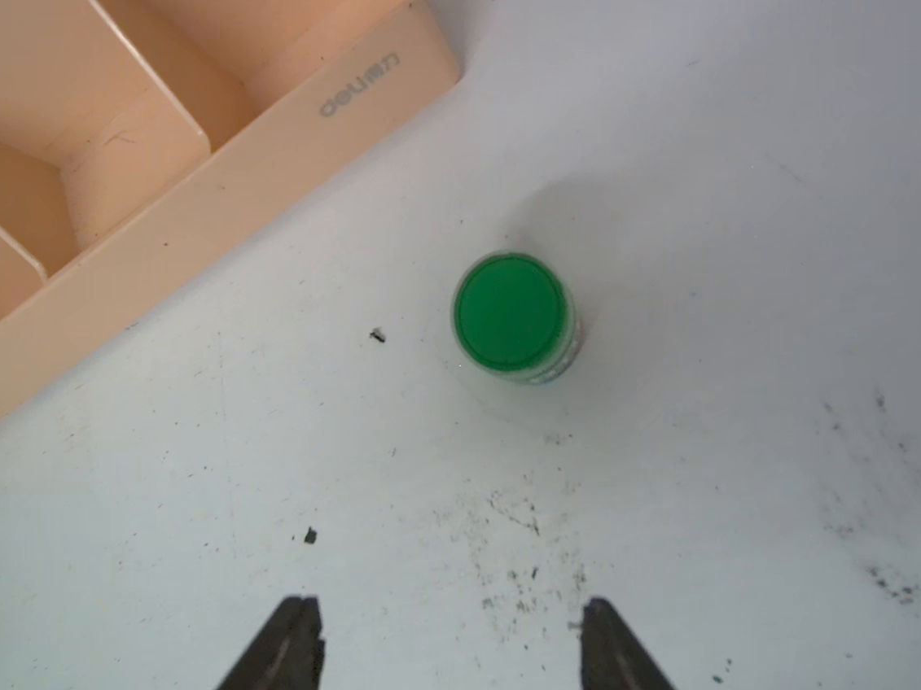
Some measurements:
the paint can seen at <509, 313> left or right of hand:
Right.
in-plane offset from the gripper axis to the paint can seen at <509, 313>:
1.9 centimetres to the right, then 2.2 centimetres up.
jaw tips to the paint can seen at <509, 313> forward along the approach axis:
7.0 centimetres.
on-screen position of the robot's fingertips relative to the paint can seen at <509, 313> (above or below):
Below.
